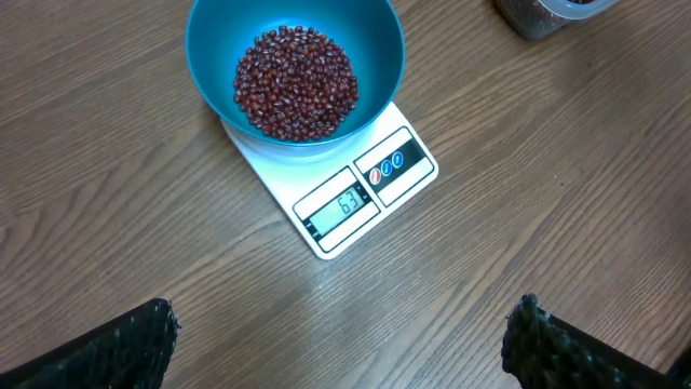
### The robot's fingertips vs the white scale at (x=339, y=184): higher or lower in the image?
The robot's fingertips are lower in the image.

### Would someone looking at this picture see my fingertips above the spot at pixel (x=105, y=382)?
Yes.

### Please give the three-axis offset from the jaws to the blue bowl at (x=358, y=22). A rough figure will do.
Should be 10 millimeters right, 74 millimeters up and 281 millimeters forward.

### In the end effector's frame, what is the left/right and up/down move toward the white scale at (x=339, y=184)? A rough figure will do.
In the gripper's own frame, pointing the fingers straight at the white scale at (x=339, y=184) calls for a shift of 7 millimeters left and 64 millimeters down.

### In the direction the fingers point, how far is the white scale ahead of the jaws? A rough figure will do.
I'd say 231 millimeters.

